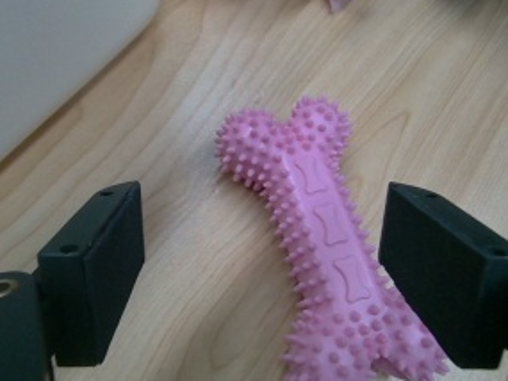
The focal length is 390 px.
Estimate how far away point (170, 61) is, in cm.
20.0
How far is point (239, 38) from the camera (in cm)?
21.0
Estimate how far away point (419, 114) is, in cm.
19.7
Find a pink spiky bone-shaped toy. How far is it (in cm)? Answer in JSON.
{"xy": [359, 335], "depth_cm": 12.5}
